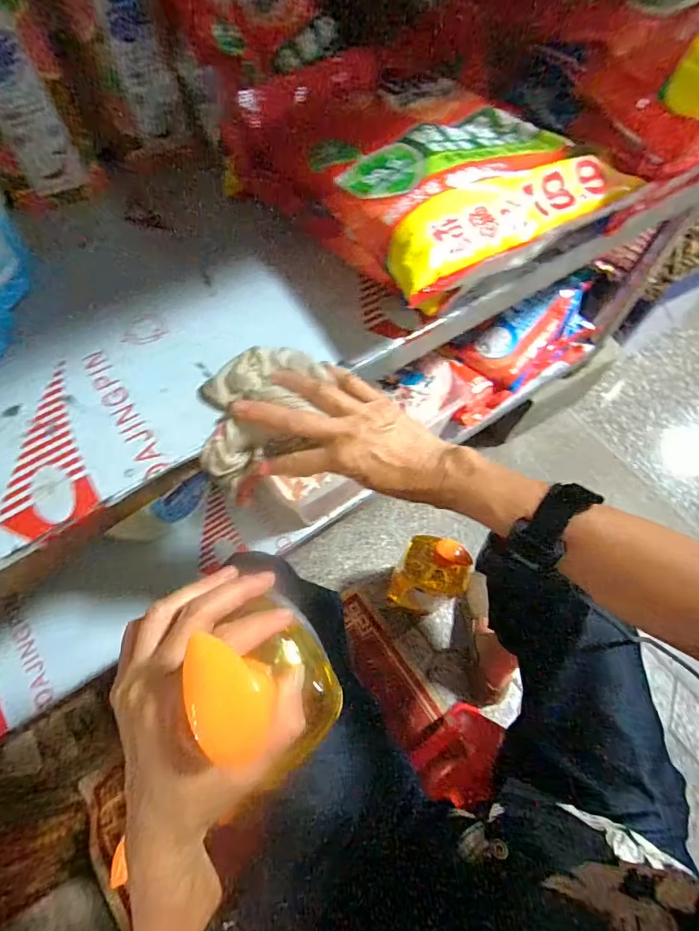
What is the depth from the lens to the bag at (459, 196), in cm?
45.7
